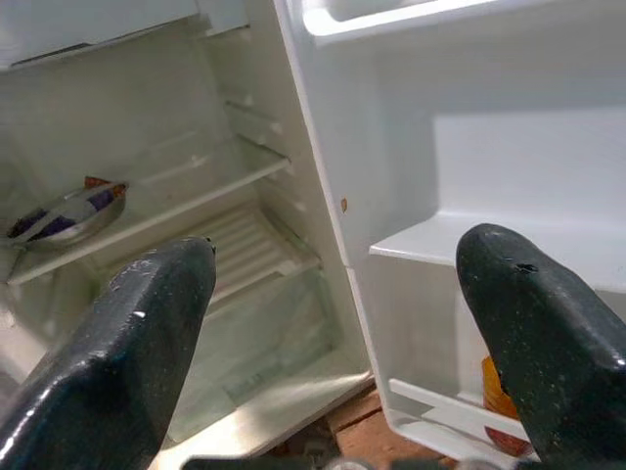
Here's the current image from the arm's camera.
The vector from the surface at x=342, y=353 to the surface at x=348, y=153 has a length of 51cm.
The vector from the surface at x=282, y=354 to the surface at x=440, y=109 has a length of 53cm.
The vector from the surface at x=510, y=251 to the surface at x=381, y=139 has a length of 33cm.
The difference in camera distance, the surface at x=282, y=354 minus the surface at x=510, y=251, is 65cm.
